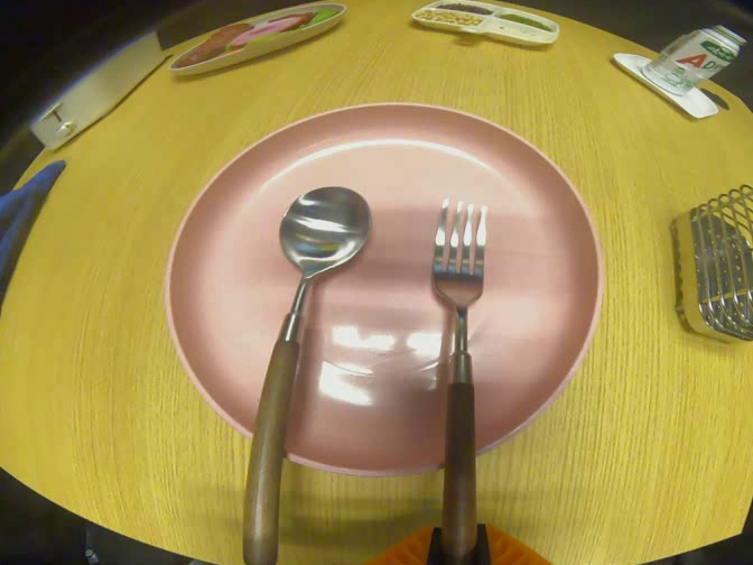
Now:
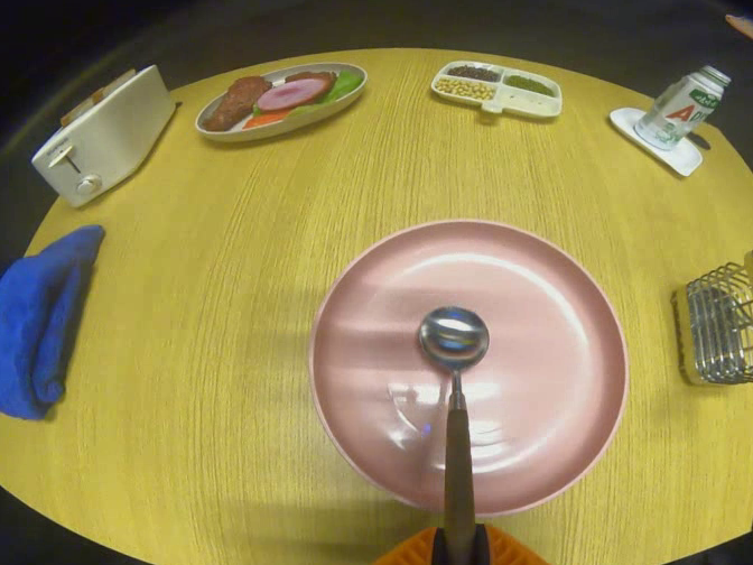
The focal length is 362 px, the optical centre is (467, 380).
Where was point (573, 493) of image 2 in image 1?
[521, 453]
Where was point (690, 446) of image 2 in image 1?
[683, 413]
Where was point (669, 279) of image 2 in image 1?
[669, 206]
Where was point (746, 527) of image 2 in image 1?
[738, 527]
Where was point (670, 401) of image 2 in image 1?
[661, 349]
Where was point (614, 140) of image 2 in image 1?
[615, 74]
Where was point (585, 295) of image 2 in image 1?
[551, 194]
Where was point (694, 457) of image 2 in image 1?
[686, 428]
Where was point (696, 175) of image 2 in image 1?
[709, 121]
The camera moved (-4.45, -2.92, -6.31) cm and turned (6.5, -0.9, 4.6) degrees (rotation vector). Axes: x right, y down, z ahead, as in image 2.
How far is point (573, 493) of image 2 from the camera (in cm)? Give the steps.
In image 1: (521, 453)
Lens distortion: too large to triangulate
Estimated depth: about 23.8 cm
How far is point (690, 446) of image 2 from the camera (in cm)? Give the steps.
In image 1: (683, 413)
Lens distortion: too large to triangulate
Estimated depth: about 26.5 cm
